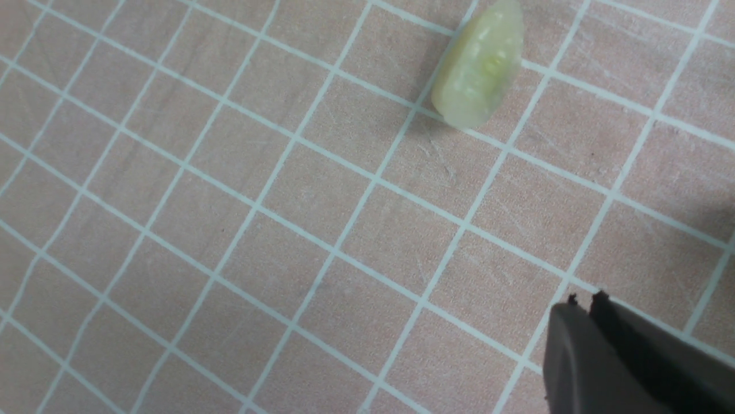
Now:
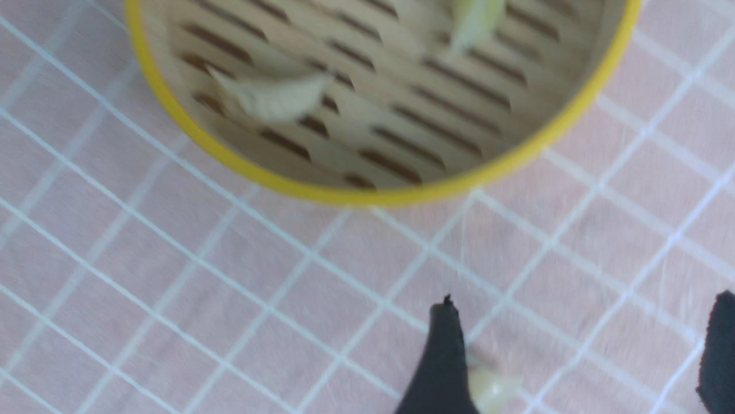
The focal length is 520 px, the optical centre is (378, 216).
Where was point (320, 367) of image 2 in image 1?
[315, 84]
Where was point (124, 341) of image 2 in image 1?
[131, 99]
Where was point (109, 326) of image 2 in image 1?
[119, 88]
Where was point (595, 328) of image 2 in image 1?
out of view
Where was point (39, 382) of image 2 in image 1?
[53, 153]
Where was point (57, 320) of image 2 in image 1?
[73, 92]
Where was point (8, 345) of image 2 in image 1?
[30, 125]
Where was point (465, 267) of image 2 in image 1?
out of view
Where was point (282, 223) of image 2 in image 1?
out of view
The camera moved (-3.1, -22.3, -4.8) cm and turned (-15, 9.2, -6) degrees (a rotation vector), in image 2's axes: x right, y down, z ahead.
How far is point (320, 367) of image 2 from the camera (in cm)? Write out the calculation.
Same point in image 1: (315, 84)
Lens distortion: small
Corrected for the turn = (315, 84) rotated by (15, -9.2, 6) degrees = (239, -95)
Disparity in y = -95 - 367 = -462 px
Pixels from centre = -95 - 216 = -311 px
Depth = (focal length · move down - pixels from centre · move ahead) / disparity = (520 · (-22.3) - (-311) · (-4.8)) / (-462) = (-11596 - 1492.8) / (-462) = -13088.8 / (-462) = 28.3 cm
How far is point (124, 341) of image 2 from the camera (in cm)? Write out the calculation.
Same point in image 1: (131, 99)
Lens distortion: small
Corrected for the turn = (131, 99) rotated by (15, -9.2, 6) degrees = (7, -116)
Disparity in y = -116 - 341 = -457 px
Pixels from centre = -116 - 216 = -332 px
Depth = (focal length · move down - pixels from centre · move ahead) / disparity = (520 · (-22.3) - (-332) · (-4.8)) / (-457) = (-11596 - 1593.6) / (-457) = -13189.6 / (-457) = 28.9 cm
